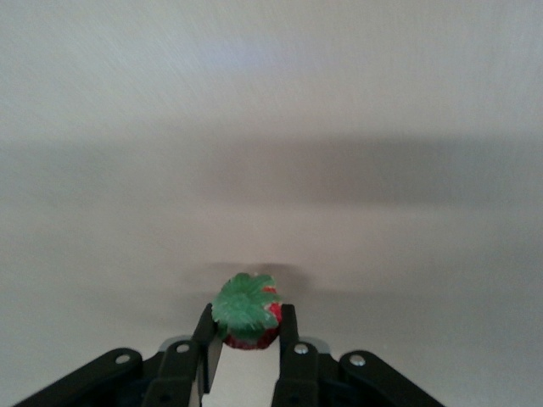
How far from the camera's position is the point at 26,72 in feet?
0.466

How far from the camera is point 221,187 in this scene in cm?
15.2

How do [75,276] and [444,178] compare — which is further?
[75,276]

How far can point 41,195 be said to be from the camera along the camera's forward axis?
0.520 ft

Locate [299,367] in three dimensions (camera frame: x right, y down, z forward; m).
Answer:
(0.009, 0.053, 0.107)

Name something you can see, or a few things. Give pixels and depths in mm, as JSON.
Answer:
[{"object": "strawberry", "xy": [248, 315], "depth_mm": 133}]

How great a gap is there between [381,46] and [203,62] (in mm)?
73

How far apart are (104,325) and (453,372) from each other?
0.189 metres

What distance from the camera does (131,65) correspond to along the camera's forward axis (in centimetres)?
13.9

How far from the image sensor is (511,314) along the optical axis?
16.0cm

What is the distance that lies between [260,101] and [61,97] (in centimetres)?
8.9

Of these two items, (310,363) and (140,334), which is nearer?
(310,363)

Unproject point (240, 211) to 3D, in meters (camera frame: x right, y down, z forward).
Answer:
(-0.016, 0.003, 0.155)

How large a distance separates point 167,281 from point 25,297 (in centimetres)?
8.1

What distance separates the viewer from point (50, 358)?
187 millimetres

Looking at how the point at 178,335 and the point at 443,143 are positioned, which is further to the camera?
the point at 178,335

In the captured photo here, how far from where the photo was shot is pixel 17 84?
5.66 inches

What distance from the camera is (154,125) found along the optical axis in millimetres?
145
